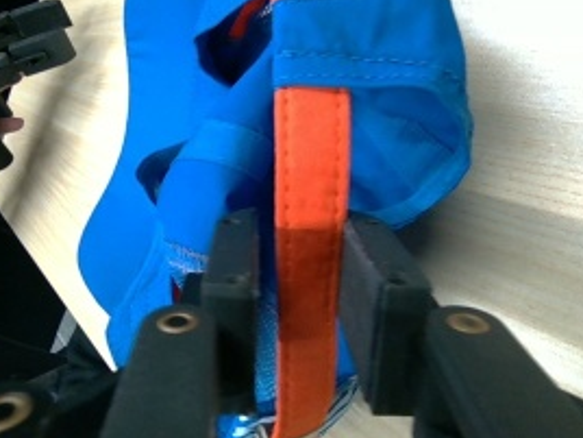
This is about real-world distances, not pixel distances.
The distance from the spot at pixel 536,256 to the spot at pixel 44,35 is 333 mm.
From the lens, the spot at pixel 44,35 is about 317 mm away.
Of the pair the spot at pixel 59,103 and the spot at pixel 536,256, the one farther out is the spot at pixel 59,103.
The distance separating the spot at pixel 555,147 and the spot at pixel 81,90 is roughly 342 mm.
Along the camera's viewing axis, the spot at pixel 81,90 is 361 mm out.
Of the spot at pixel 514,175 and the spot at pixel 338,90, the more distant from the viewpoint is the spot at pixel 514,175.
